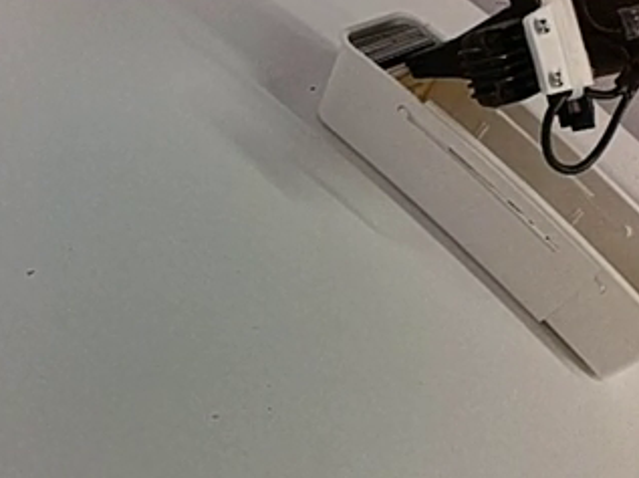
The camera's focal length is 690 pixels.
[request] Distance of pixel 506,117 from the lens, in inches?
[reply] 17.8in
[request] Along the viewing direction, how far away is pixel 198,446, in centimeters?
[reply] 26.0cm
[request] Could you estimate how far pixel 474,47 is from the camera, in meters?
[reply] 0.298m
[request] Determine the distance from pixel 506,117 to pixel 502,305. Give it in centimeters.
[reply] 13.3cm
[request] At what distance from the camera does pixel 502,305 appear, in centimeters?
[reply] 39.8cm
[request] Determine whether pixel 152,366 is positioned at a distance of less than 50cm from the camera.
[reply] Yes
